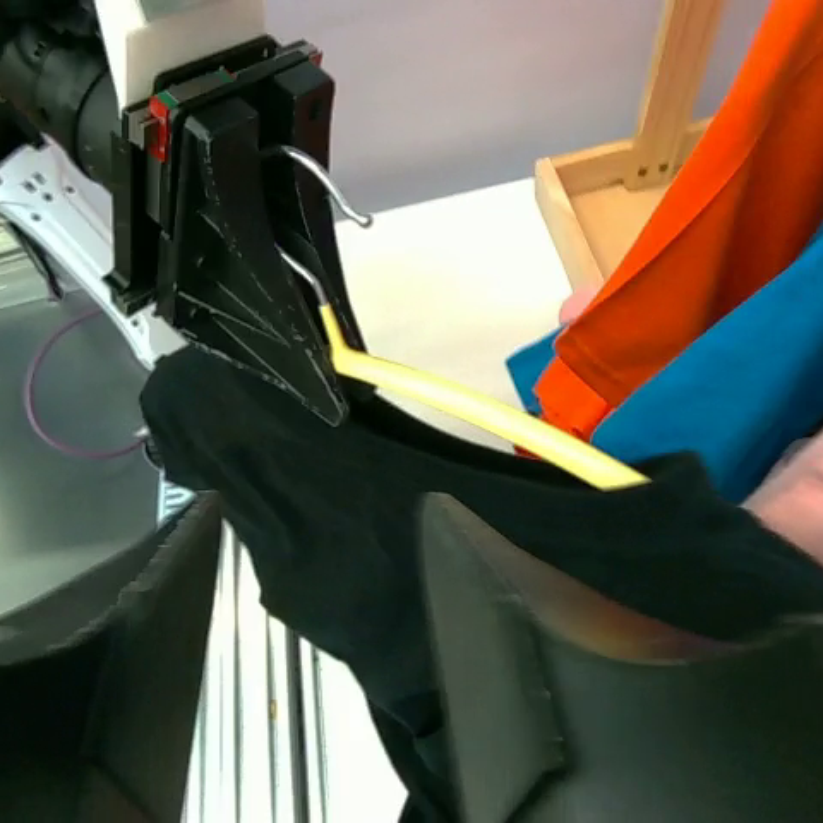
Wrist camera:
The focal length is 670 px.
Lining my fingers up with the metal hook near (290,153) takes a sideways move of 1 centimetre left.
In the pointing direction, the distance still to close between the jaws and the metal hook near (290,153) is 13 centimetres.
